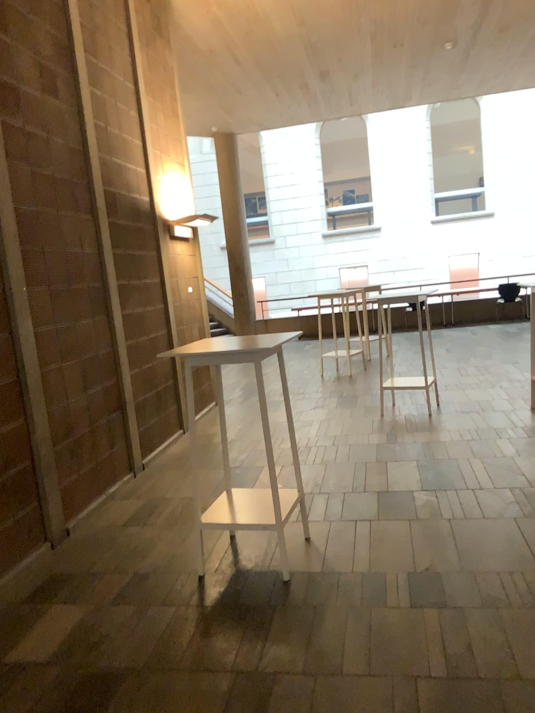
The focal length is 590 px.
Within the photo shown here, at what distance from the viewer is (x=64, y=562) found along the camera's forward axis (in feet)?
10.9

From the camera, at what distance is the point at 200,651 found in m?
2.42

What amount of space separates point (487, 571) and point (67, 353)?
2.83 meters

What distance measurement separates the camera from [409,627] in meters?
2.44

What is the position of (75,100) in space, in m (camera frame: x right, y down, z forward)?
(-1.45, -1.90, 4.41)

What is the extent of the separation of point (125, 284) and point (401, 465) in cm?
268

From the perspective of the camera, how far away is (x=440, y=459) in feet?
14.4

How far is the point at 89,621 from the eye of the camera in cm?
274

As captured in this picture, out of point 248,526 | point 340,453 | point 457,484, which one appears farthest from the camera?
point 340,453

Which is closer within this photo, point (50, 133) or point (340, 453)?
point (50, 133)

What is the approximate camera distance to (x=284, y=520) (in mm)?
2961

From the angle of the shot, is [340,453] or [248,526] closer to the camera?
[248,526]

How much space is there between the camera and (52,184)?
3.94m

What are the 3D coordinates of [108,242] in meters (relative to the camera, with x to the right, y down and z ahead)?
(-1.27, -0.89, 4.69)

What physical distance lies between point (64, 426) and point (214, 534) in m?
1.32

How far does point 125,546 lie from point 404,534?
63.8 inches

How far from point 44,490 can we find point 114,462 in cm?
98

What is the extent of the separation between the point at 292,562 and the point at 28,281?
2.22 m

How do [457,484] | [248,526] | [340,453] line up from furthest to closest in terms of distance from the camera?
[340,453]
[457,484]
[248,526]

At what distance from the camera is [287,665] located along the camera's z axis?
2279 mm

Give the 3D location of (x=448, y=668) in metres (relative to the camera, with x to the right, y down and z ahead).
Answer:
(0.67, 1.16, 2.18)

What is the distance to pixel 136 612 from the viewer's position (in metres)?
2.77
